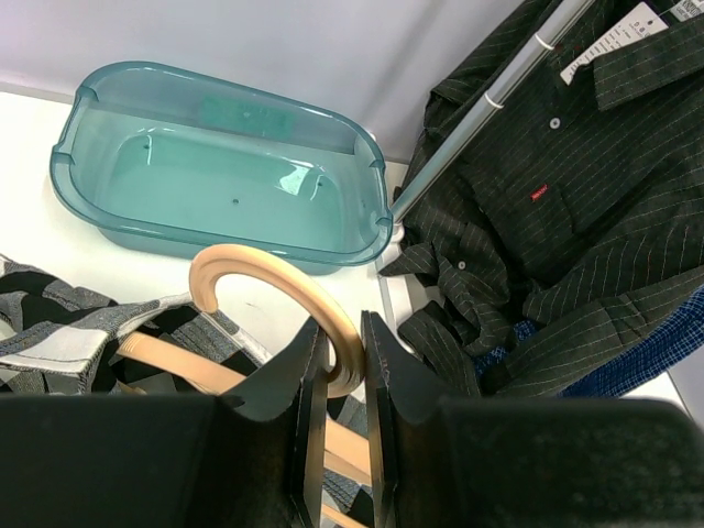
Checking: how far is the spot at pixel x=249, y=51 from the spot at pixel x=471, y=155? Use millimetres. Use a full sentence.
The 3D distance between the spot at pixel x=249, y=51 and the spot at pixel x=471, y=155 comes to 331 mm.
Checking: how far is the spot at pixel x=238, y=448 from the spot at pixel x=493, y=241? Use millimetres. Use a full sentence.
The 3D distance between the spot at pixel x=238, y=448 and the spot at pixel x=493, y=241 comes to 570 mm.
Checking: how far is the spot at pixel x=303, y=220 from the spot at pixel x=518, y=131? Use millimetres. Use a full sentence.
The 3D distance between the spot at pixel x=303, y=220 and the spot at pixel x=518, y=131 comes to 300 mm.
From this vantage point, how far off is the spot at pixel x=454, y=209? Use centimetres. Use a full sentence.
The distance between the lens and the spot at pixel x=454, y=209 is 60.4 cm.
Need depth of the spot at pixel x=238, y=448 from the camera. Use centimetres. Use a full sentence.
The z-distance from the camera to the spot at pixel x=238, y=448 is 4.0 cm.
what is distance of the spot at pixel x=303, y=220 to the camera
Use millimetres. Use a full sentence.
The spot at pixel x=303, y=220 has a depth from the camera of 592 mm.
